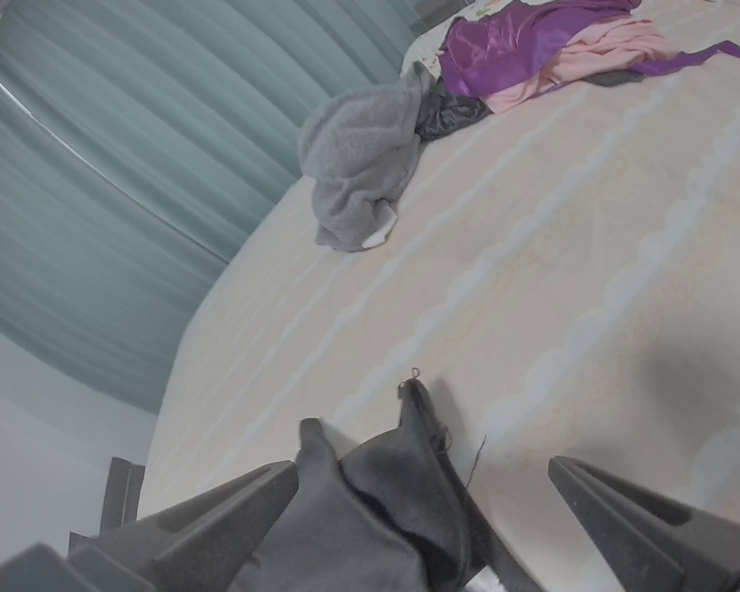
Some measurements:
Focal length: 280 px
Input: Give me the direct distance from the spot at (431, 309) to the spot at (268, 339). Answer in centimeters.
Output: My estimate is 25.2 cm.
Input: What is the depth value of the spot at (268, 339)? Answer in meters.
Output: 0.354 m or so.
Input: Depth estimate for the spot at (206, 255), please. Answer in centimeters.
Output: Maybe 147.7 cm.
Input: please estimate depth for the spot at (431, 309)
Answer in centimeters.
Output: Roughly 17.7 cm from the viewpoint.
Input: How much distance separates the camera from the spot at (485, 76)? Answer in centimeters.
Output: 25.4 cm.
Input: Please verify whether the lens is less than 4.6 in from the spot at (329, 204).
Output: No
